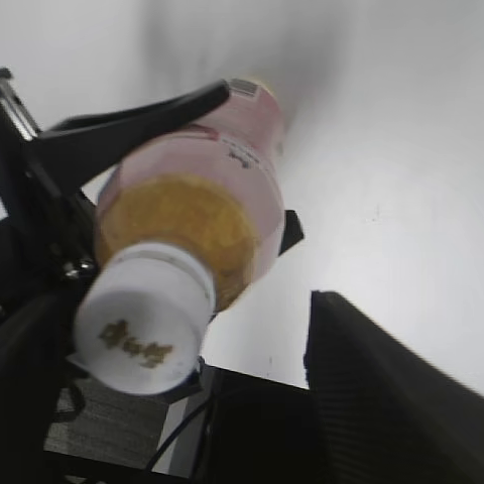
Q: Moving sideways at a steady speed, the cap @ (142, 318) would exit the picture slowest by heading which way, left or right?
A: right
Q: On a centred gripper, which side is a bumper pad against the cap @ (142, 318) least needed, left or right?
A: right
